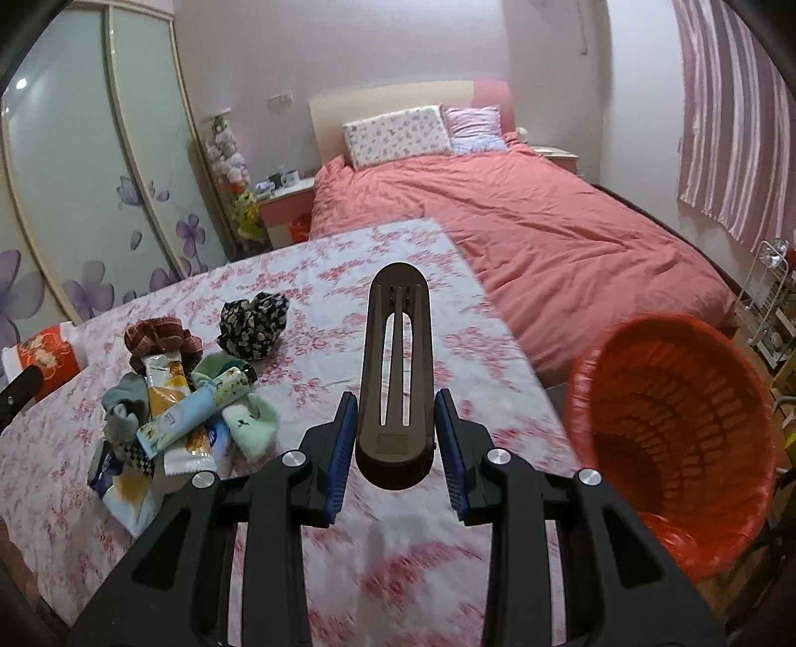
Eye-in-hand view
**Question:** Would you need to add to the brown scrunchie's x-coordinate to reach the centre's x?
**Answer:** yes

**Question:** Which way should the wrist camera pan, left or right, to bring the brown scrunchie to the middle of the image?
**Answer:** left

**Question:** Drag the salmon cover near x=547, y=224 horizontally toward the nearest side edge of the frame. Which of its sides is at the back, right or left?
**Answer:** left

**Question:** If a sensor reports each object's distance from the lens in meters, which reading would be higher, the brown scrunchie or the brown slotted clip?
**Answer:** the brown scrunchie

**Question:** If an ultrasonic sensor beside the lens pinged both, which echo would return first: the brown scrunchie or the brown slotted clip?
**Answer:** the brown slotted clip

